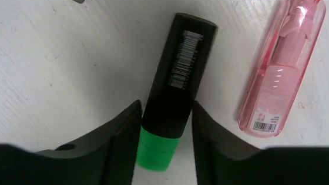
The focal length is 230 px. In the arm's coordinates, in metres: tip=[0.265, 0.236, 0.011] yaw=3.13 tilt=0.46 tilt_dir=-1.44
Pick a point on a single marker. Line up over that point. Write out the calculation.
Single marker: pixel (176, 83)
Where the gripper would land: (166, 105)
Offset right in the image ≈ 0.007 m
Offset up in the image ≈ 0.022 m
Image right, in the arm's axes = (cos(yaw), sin(yaw)) = (cos(3.13), sin(3.13)) = (-1.000, 0.012)
Image up, in the arm's axes = (-sin(yaw), cos(yaw)) = (-0.012, -1.000)
Move = offset right × image right + offset up × image up = 0.007 × (-1.000, 0.012) + 0.022 × (-0.012, -1.000) = (-0.007, -0.022) m
Goal = tip + move = (0.265, 0.236) + (-0.007, -0.022) = (0.258, 0.214) m
Length of the move = √((-0.007)² + (-0.022)²) = 0.023 m
Already lined up (within 0.02 m)? 0.023 ≥ 0.02, so no
